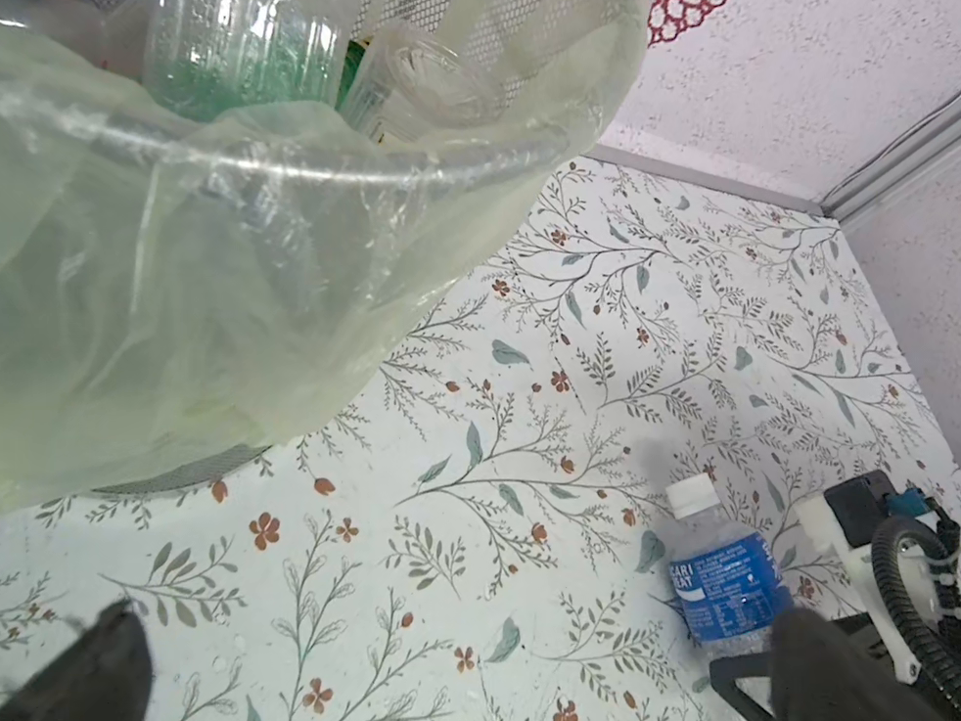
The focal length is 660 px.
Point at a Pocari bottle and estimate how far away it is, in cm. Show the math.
Pixel: (722, 572)
Endpoints: (673, 584), (767, 546)
Span in pixels = √((767 − 673)² + (584 − 546)²) = 101 px
Physical span ≈ 6.2 cm
Depth = focal length × physical span / span in pixels = 660 × 6.2 / 101 = 40.5 cm
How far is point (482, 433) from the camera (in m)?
0.430
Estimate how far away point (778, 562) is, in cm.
48.7
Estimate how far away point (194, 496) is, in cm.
33.8
